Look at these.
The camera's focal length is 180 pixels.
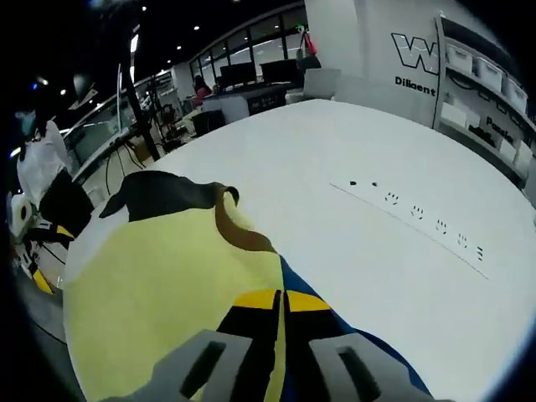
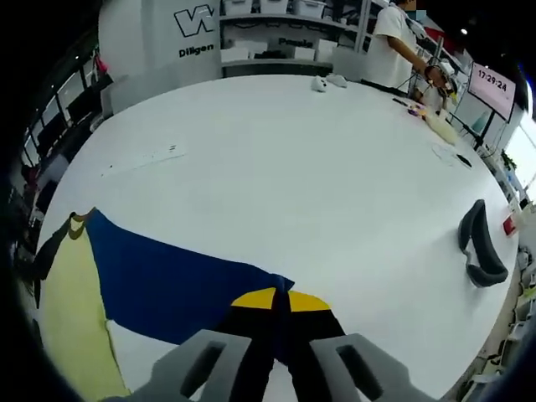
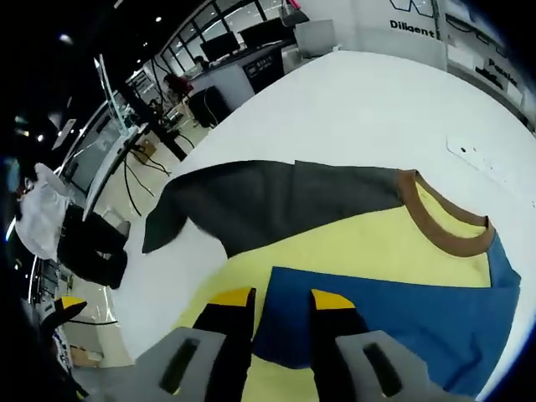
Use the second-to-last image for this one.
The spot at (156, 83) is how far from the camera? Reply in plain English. The camera is separated from the spot at (156, 83) by 0.603m.
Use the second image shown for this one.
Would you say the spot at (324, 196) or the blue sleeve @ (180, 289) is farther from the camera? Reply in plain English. Of the spot at (324, 196) and the blue sleeve @ (180, 289), the one with the larger depth is the spot at (324, 196).
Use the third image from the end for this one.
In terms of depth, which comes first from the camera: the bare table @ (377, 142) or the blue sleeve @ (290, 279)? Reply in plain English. Comparing how far the bare table @ (377, 142) and the blue sleeve @ (290, 279) are from the camera, the nearer is the blue sleeve.
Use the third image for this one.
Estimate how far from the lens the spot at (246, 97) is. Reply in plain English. Measured from the camera, the spot at (246, 97) is 1.668m away.
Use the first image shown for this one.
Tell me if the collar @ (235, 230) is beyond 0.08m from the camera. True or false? True
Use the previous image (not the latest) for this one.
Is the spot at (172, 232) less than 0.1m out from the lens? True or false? False
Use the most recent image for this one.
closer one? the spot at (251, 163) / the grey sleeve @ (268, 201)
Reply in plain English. Of the spot at (251, 163) and the grey sleeve @ (268, 201), the one in front from the camera's view is the grey sleeve @ (268, 201).
